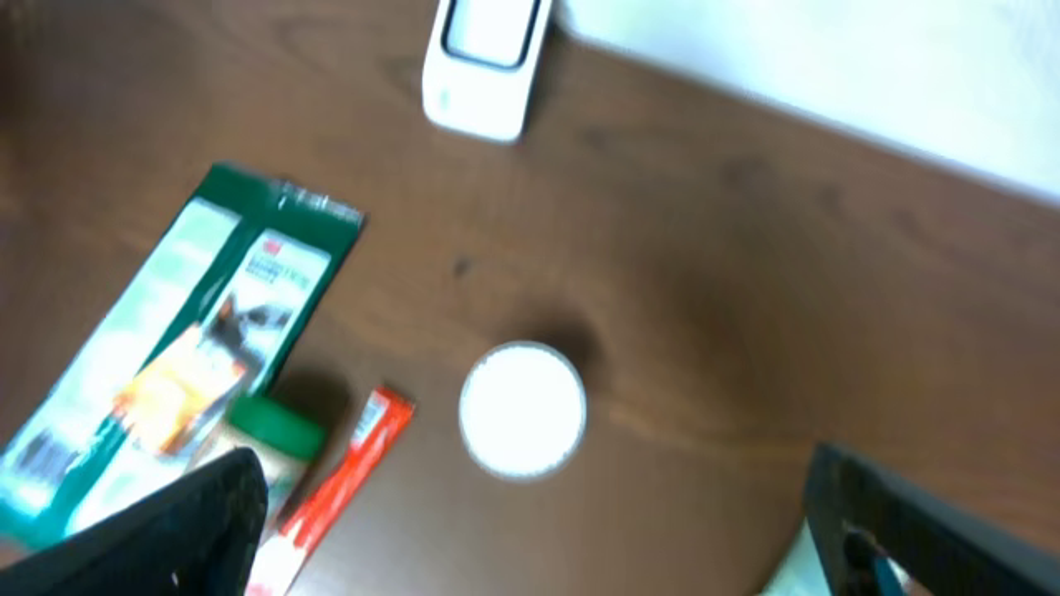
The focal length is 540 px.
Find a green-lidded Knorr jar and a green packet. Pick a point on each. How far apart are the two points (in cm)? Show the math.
Green-lidded Knorr jar: pixel (262, 427), depth ≈ 34.1 cm
Green packet: pixel (186, 348), depth ≈ 37.3 cm
Offset in the image plane ≈ 8.4 cm
Depth offset = 37.3 - 34.1 = 3.2 cm
Total distance = sqrt(offset in the image plane^2 + depth offset^2) = sqrt(8.4^2 + 3.2^2) = 9.0 cm
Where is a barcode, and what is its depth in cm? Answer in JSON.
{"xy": [373, 413], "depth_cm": 39.7}
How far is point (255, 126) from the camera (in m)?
0.473
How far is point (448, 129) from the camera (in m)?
0.489
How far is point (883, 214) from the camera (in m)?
0.502
